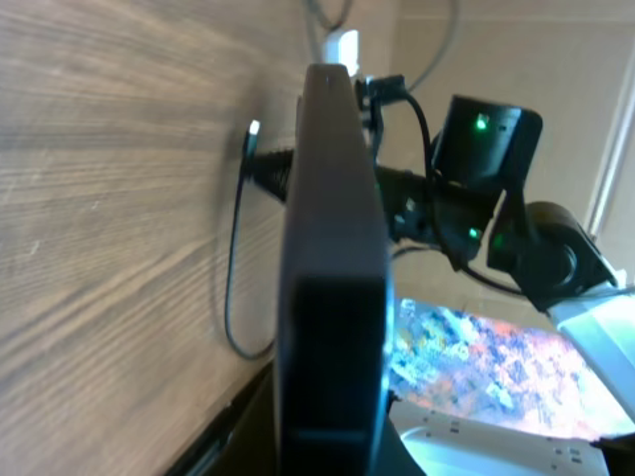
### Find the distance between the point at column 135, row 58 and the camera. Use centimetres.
25.6 cm

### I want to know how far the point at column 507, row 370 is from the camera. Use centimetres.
99.7 cm

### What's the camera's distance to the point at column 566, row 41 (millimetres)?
800 mm

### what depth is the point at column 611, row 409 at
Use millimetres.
939 mm

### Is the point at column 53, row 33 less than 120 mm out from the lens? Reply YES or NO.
NO

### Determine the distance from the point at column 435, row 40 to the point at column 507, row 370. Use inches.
29.1 in

